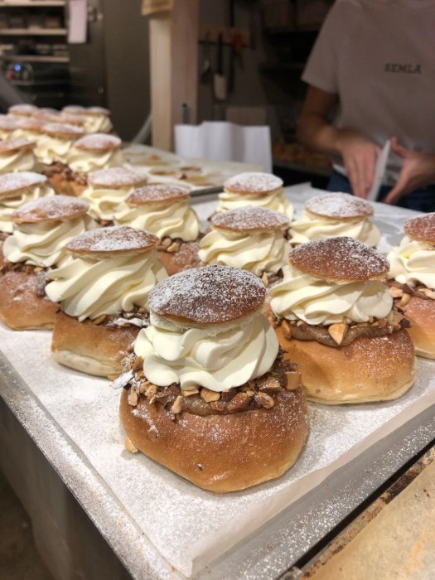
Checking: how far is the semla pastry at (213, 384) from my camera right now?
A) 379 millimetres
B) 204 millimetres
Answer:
A)
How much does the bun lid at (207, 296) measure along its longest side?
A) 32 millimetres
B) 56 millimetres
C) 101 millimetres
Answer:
B)
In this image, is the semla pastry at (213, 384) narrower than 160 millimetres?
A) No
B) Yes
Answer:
B)
